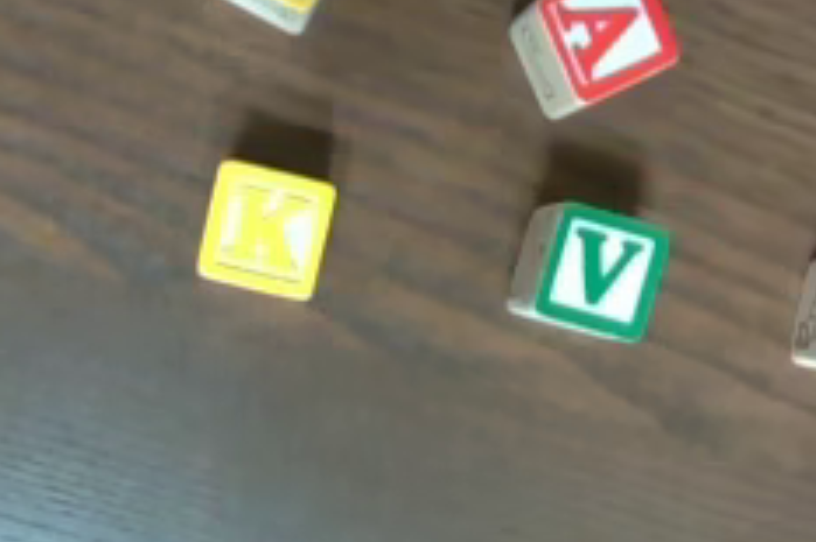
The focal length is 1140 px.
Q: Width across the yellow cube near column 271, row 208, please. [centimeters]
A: 3.0 centimeters or so.
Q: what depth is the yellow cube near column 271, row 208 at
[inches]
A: 11.3 inches, roughly.
